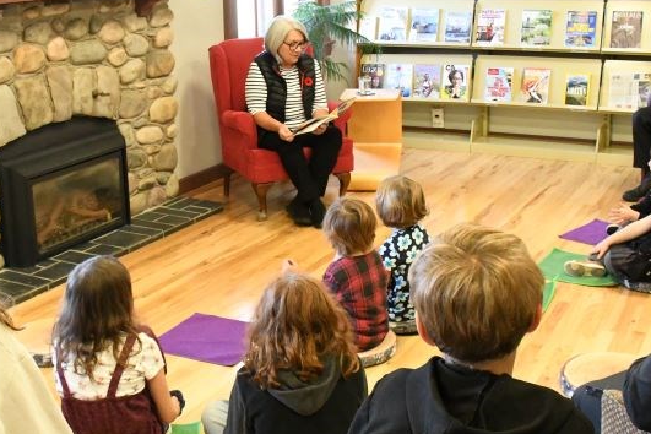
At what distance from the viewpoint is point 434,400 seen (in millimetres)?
1260

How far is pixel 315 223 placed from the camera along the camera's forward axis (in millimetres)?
5079

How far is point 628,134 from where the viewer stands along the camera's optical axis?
664cm

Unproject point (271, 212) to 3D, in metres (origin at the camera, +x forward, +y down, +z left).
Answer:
(5.35, -0.03, 0.32)

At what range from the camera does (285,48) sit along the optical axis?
5.17m

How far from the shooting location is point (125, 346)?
2.40 metres

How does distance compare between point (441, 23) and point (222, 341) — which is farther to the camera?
point (441, 23)

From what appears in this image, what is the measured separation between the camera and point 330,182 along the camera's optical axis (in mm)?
5923

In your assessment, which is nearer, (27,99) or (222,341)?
(222,341)

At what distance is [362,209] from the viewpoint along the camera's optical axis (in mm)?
3066

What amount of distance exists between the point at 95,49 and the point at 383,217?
2.05 metres

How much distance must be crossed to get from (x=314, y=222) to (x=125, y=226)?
1.06m

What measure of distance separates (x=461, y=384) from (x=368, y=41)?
567cm

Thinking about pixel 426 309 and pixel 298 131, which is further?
pixel 298 131

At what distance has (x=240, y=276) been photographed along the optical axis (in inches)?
170

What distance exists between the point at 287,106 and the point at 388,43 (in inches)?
73.6

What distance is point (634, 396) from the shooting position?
68.3 inches

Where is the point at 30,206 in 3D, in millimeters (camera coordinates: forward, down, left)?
(4241, -50, 1416)

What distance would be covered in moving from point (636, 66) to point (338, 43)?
226 cm

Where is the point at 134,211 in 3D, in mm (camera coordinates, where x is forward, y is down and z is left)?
(5142, -32, 1105)

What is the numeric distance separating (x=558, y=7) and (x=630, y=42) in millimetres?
556

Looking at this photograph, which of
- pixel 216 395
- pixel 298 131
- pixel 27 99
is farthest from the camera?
pixel 298 131

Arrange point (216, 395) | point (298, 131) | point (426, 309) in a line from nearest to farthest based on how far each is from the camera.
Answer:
point (426, 309), point (216, 395), point (298, 131)
